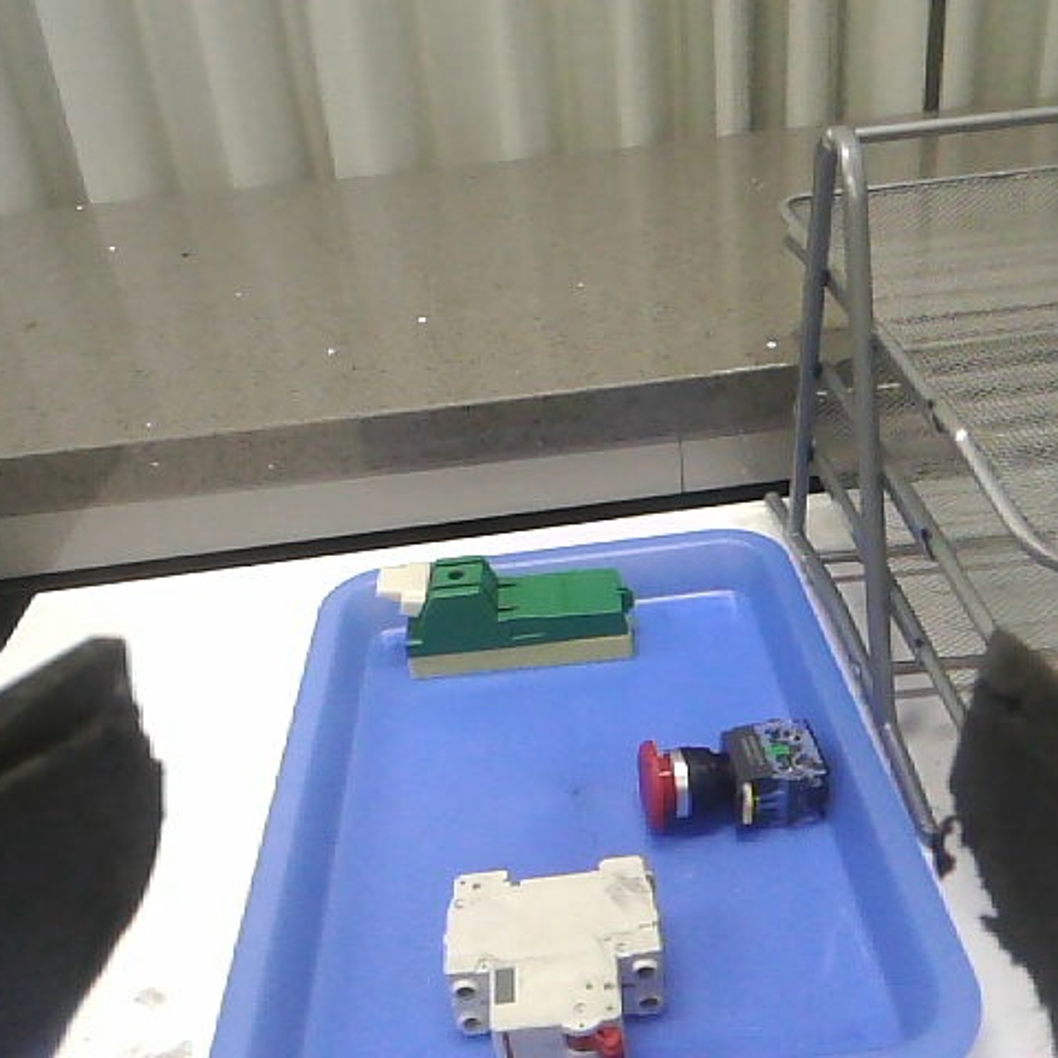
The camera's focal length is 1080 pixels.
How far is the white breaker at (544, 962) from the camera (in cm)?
37.7
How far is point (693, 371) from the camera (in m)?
0.660
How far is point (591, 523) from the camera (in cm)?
69.6
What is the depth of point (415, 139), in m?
1.193
